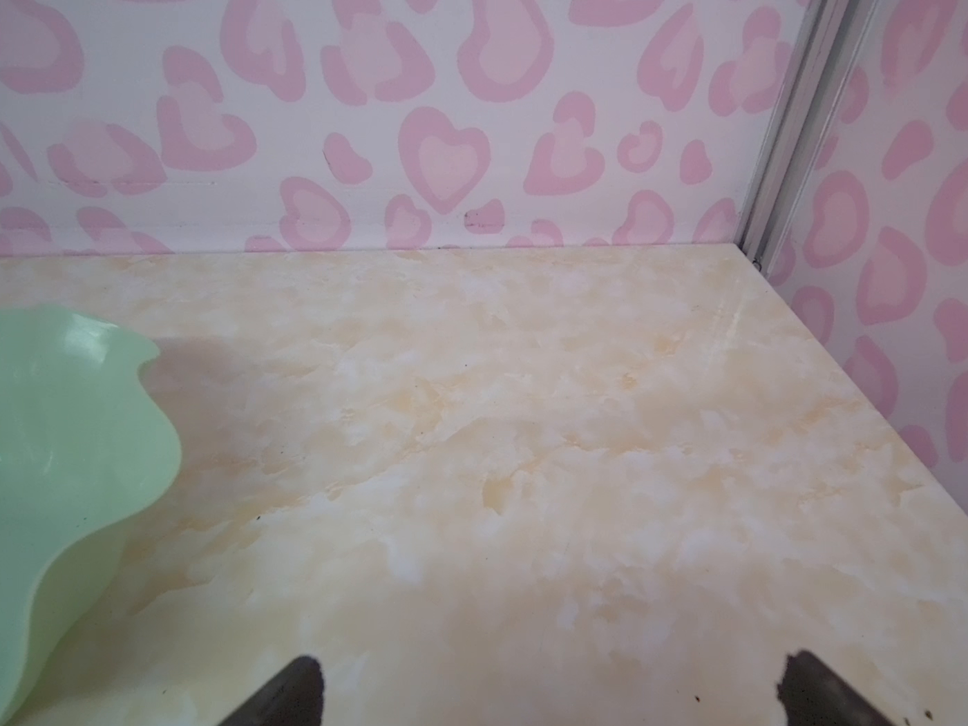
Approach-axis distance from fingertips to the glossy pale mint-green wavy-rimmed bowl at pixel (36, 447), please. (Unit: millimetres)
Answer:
118 mm
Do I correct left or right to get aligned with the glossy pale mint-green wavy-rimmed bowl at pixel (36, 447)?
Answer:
Left
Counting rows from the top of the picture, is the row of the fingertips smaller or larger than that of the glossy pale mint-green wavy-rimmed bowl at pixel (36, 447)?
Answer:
Larger
